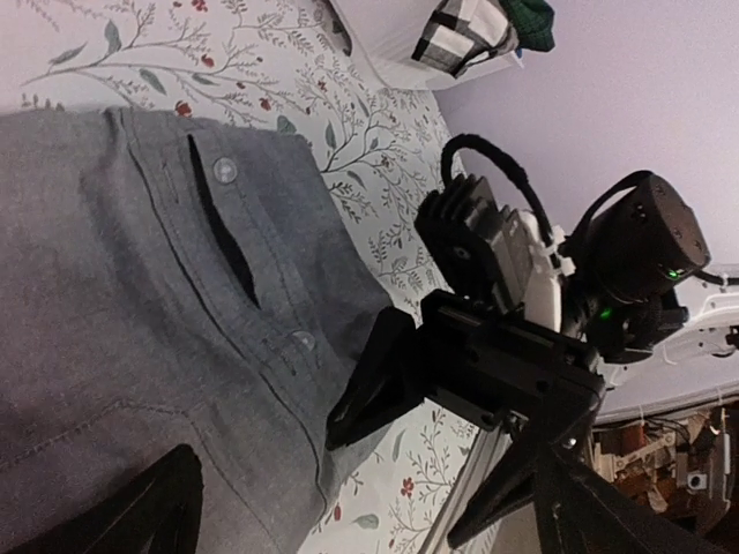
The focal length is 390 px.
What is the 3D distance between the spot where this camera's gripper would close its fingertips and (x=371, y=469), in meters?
0.19

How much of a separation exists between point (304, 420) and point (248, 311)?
0.05 meters

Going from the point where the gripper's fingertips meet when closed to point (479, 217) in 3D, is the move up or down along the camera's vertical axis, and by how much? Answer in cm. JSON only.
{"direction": "up", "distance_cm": 7.0}

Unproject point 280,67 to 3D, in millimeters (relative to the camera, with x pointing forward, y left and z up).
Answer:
(298, 73, 173)

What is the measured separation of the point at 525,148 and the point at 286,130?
1.743 ft

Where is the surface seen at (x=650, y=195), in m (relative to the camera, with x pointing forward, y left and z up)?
(0.164, -0.146, 0.039)

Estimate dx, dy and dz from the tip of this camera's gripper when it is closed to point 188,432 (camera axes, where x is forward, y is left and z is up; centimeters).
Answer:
(1.9, 5.8, 0.0)

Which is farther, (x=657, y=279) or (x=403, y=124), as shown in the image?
(x=403, y=124)

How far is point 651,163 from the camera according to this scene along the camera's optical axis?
55.3cm

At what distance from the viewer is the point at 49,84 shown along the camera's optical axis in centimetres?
13.5

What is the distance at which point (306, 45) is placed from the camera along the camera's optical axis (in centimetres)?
34.3

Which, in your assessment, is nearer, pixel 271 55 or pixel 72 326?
pixel 72 326

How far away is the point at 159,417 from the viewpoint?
107mm

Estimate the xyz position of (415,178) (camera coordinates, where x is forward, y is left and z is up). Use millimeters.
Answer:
(460, -58, 112)

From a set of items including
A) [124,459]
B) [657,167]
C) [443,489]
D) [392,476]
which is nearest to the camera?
[124,459]

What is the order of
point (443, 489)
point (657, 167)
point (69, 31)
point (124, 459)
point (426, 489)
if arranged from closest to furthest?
1. point (124, 459)
2. point (69, 31)
3. point (426, 489)
4. point (443, 489)
5. point (657, 167)

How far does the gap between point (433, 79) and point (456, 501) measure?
49.0cm

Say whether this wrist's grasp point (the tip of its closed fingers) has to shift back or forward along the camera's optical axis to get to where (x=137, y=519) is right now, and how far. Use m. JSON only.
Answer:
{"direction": "back", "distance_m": 0.033}

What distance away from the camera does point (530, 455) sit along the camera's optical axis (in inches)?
5.18

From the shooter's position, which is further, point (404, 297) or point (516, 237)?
point (404, 297)

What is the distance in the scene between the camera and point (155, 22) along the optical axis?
0.646 feet

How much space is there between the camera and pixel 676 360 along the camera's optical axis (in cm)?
37.0

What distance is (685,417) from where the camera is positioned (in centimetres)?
59.7

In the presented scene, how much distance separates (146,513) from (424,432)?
0.29 meters

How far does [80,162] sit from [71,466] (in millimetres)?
104

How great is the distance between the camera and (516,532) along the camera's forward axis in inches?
17.82

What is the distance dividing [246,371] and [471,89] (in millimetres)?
699
